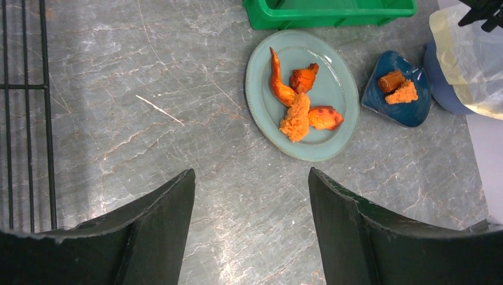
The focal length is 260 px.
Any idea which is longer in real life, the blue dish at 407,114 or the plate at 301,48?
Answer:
the plate
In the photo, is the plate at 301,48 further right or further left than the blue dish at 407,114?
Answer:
left
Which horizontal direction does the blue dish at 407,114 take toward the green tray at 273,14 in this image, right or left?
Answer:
left
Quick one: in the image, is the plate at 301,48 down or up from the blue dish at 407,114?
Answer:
up
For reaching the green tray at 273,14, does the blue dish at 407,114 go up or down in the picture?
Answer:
up
